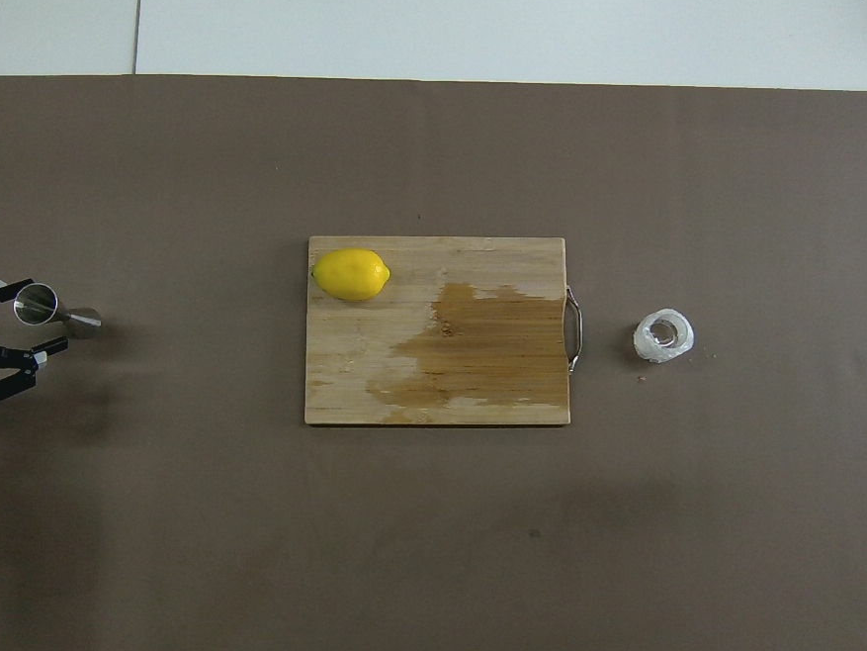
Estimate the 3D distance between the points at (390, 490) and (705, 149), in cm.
62.4
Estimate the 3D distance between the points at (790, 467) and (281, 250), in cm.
71.4
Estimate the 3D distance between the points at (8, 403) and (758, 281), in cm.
97.8
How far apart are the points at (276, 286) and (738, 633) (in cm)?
72.8
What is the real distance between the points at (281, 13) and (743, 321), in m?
0.76
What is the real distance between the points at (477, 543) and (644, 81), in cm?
66.4
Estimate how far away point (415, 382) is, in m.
0.85
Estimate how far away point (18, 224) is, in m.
0.89
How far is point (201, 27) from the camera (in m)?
0.94
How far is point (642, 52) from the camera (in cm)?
94.7
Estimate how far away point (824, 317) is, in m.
0.89
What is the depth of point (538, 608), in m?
0.84
